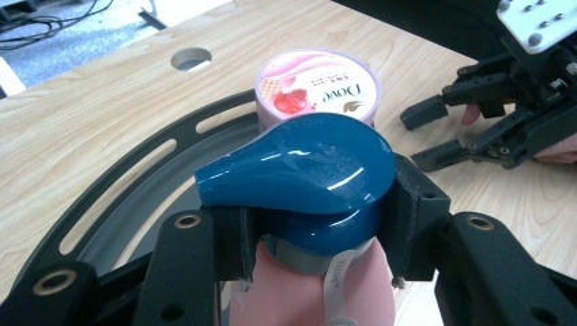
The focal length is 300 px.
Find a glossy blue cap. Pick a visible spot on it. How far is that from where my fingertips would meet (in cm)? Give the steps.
Where the fingertips would meet: at (313, 182), depth ≈ 11.4 cm
Glossy blue cap: at (300, 174), depth ≈ 7.6 cm
Forward = object depth - fingertip depth = 7.6 - 11.4 = -3.8 cm
Right of the fingertips ≈ -0.7 cm
Down from the fingertips ≈ -0.5 cm
Total distance = √(forward² + right² + down²) = √((-3.8)² + (-0.7)² + (-0.5)²) = 3.9 cm
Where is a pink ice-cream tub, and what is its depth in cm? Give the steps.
Pixel: (317, 84)
Opposite edges: (255, 91), (378, 84)
Apparent size = √((378 - 255)² + (91 - 84)²) = 123 px
Actual size ≈ 9.6 cm
Distance = focal length · actual size / apparent size = 300 · 9.6 / 123 = 23.4 cm
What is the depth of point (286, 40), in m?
0.397
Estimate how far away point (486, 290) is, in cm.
5.2
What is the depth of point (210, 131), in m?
0.276
